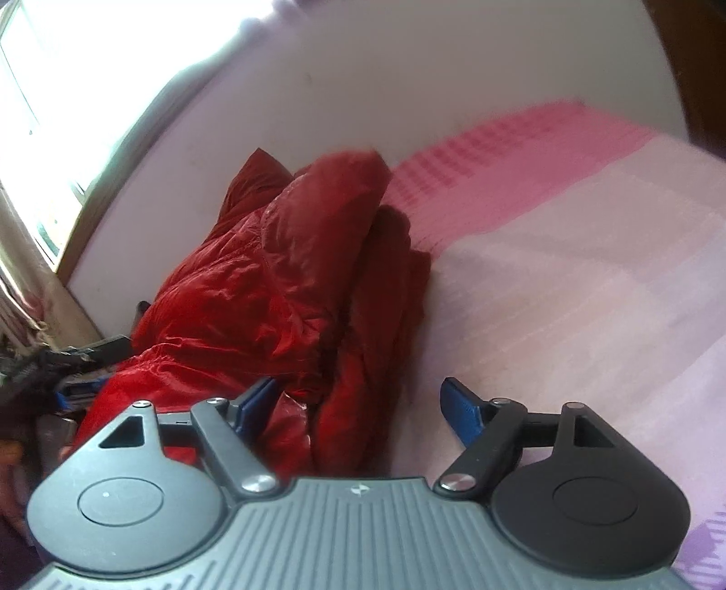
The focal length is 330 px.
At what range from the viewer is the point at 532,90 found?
1.341ft

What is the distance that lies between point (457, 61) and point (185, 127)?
51.1 centimetres

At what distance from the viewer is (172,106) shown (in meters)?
0.491

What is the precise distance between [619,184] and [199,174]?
665mm

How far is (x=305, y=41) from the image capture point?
16.38 inches

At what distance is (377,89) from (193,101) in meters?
0.345

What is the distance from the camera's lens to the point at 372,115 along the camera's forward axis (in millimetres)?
491

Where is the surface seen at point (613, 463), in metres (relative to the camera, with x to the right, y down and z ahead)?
(0.058, 0.035, 0.051)

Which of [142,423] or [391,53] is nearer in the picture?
[142,423]

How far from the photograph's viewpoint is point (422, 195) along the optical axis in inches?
14.39

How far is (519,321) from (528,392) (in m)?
0.044

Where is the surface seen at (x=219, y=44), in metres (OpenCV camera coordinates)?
(-0.244, -0.476, 0.420)

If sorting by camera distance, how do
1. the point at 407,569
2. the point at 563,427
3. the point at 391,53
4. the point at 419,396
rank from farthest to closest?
1. the point at 391,53
2. the point at 419,396
3. the point at 563,427
4. the point at 407,569

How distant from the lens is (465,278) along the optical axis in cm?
21.5

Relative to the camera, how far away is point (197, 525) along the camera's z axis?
0.042 m

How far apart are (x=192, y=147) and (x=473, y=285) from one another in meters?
0.601

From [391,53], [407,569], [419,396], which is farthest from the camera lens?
[391,53]

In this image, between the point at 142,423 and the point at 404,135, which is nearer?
the point at 142,423

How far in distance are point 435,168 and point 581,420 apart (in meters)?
0.403

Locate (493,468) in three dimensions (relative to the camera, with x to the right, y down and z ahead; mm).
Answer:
(30, 35, 61)

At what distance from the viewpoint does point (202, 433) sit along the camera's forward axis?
0.075 metres

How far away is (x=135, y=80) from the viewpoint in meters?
0.477

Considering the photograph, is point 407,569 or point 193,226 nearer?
point 407,569
